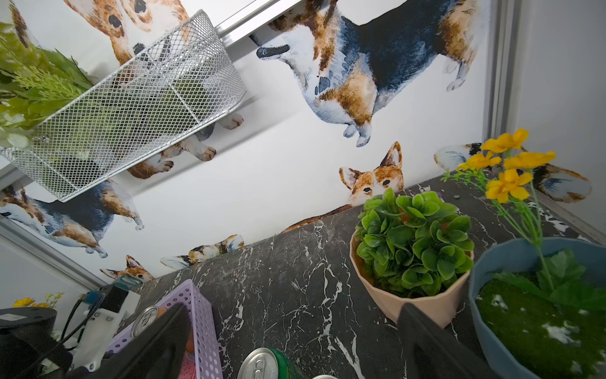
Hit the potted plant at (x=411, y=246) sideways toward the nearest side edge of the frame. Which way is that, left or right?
right

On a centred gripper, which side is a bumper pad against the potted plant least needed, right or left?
left

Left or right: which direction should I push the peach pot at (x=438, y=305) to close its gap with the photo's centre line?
left

